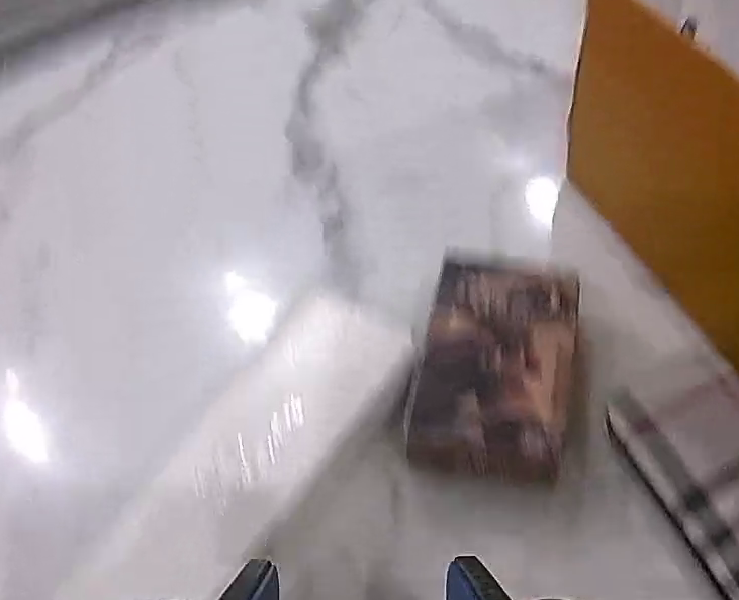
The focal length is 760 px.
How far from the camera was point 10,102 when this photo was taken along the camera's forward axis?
1.496 ft

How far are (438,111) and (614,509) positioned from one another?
0.242m

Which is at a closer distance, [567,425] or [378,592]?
[378,592]

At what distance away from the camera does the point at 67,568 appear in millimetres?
257

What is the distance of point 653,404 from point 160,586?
18.7 centimetres

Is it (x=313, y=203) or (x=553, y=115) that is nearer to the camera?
(x=313, y=203)

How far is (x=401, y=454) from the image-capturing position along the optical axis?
281 mm

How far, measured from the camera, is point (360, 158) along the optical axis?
0.389 m

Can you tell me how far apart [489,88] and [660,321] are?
0.181m

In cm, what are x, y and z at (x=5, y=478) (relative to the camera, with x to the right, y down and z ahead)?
(-15.2, 7.1, 28.2)

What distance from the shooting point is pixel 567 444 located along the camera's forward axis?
28.0 centimetres

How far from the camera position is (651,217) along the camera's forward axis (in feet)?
1.038

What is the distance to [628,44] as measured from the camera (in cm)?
28.6

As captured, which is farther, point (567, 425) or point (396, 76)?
point (396, 76)

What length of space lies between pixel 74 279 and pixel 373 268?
0.476ft

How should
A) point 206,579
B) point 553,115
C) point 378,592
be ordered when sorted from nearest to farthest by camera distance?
point 206,579
point 378,592
point 553,115

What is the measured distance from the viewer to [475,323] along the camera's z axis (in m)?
0.288

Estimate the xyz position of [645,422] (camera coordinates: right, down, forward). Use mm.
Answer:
(101, 43, 261)

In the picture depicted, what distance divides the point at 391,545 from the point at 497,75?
0.292 m

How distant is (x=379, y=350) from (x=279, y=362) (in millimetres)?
37

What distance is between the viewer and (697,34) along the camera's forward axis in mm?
332

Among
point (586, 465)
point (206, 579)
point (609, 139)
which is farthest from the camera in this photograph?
point (609, 139)

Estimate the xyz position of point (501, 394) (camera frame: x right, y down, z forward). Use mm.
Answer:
(48, 34, 268)
